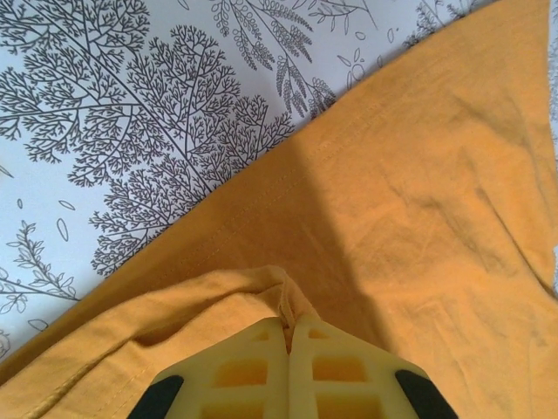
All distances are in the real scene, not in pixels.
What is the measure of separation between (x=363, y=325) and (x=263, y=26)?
17.7cm

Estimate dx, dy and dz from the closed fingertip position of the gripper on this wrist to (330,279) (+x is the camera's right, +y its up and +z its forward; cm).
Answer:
(2.6, -0.5, 10.0)

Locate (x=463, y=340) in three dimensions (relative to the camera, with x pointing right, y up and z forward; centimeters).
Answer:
(14.9, -10.7, 27.6)

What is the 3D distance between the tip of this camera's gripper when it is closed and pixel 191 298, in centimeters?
6.7

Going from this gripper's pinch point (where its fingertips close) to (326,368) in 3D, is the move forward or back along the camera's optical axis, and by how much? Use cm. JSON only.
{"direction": "back", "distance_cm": 2.1}

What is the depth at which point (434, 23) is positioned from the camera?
195 mm

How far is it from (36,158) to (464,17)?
0.780 ft

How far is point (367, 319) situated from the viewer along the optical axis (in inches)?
8.47

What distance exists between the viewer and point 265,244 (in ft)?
0.556

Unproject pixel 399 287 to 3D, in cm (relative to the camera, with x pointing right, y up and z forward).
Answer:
(7.7, -5.1, 22.1)

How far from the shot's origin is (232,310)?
0.147 m

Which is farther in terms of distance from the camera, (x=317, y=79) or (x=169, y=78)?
(x=317, y=79)

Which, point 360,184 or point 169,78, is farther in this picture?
point 360,184

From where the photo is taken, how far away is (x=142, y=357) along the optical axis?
0.482 feet

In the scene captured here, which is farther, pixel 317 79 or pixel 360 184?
pixel 360 184

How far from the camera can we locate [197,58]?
13.9cm

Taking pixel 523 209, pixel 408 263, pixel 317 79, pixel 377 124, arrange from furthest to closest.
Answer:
pixel 523 209 > pixel 408 263 > pixel 377 124 > pixel 317 79

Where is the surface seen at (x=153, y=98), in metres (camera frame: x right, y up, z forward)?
(-0.051, 0.045, 0.135)

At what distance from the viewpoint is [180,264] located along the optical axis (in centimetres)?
15.0

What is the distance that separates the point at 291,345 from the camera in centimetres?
7.5

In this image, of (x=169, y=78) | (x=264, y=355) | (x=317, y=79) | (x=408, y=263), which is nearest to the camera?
(x=264, y=355)

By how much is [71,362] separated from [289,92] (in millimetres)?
148

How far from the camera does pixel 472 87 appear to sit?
221mm

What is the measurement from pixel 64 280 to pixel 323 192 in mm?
123

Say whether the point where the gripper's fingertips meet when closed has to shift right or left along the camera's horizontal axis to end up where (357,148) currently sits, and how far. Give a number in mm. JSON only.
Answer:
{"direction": "right", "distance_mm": 39}

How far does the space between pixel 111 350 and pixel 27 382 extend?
29 mm

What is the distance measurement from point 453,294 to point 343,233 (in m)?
0.127
